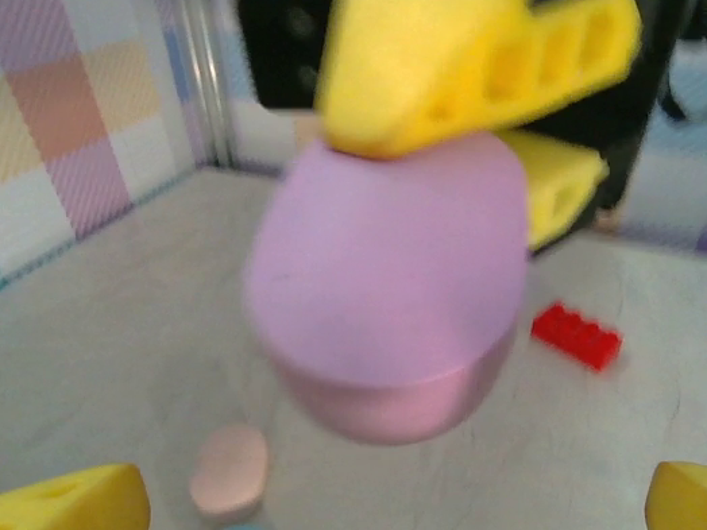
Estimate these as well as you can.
How far into the scene is the case seen at 387,286, counting from the camera? No need to be exact.
3 inches
Along its longest axis, how long is the red brick seen at 575,336? No need to be exact.
3 inches
